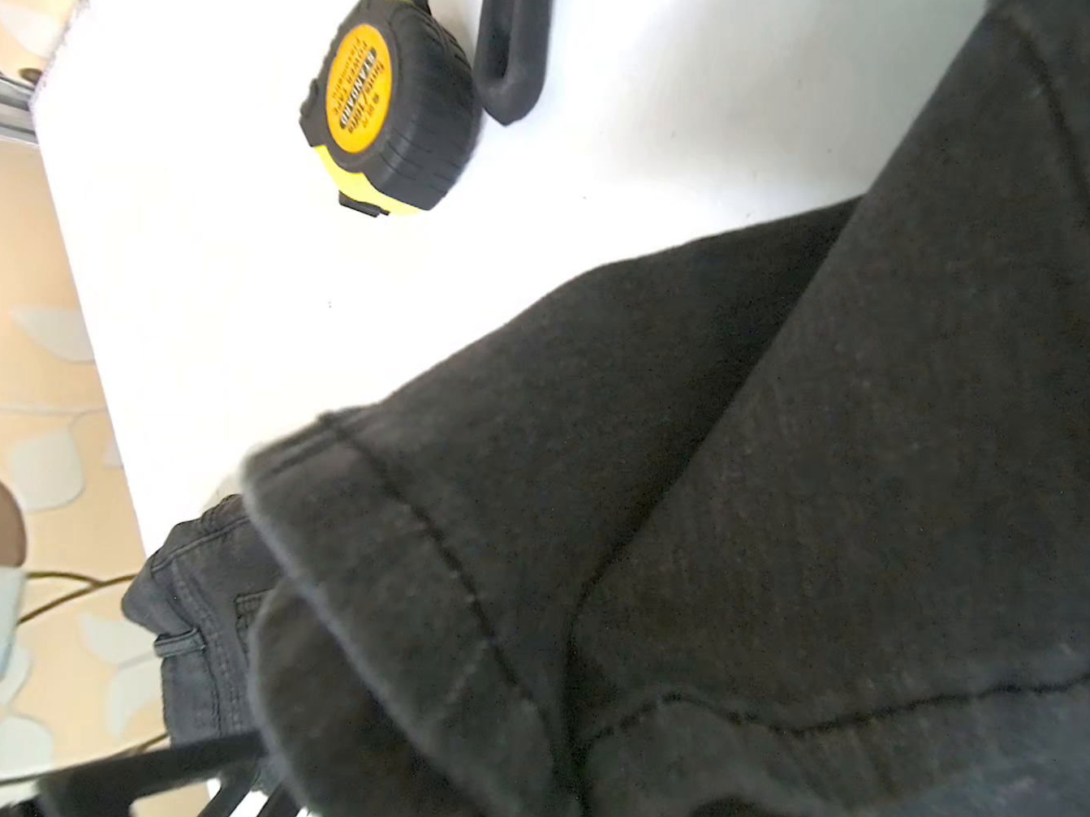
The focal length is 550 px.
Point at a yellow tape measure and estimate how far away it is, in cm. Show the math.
Pixel: (390, 111)
Edge pixels: (320, 70), (473, 146)
Span in the image = sqrt((473 - 320)^2 + (146 - 70)^2) = 171 px
True span ≈ 6.5 cm
Depth = focal length * true span / span in the image = 550 * 6.5 / 171 = 20.9 cm
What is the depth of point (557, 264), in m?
0.209
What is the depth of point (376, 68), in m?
0.195
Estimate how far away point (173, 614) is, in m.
0.342
